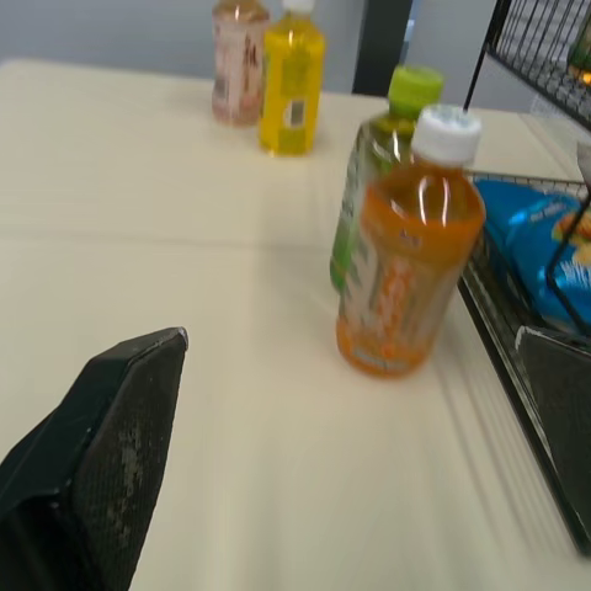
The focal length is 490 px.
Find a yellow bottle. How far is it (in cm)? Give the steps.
Position in the image: (294, 43)
Endpoints: (265, 75), (321, 79)
Apparent size = sqrt((321 - 265)^2 + (79 - 75)^2) = 56 px
Physical size: about 5.5 cm
Distance = focal length * physical size / apparent size = 490 * 5.5 / 56 = 48.1 cm
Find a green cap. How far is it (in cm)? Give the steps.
Position in the image: (415, 86)
Endpoints: (392, 81), (441, 94)
Apparent size = sqrt((441 - 392)^2 + (94 - 81)^2) = 51 px
Physical size: about 2.8 cm
Distance = focal length * physical size / apparent size = 490 * 2.8 / 51 = 26.9 cm
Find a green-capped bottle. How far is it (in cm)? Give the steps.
Position in the image: (382, 144)
Endpoints: (333, 240), (423, 67)
Apparent size = sqrt((423 - 333)^2 + (240 - 67)^2) = 195 px
Physical size: about 12.5 cm
Distance = focal length * physical size / apparent size = 490 * 12.5 / 195 = 31.4 cm
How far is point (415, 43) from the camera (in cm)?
80.3
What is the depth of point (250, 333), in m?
0.316
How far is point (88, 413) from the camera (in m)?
0.065
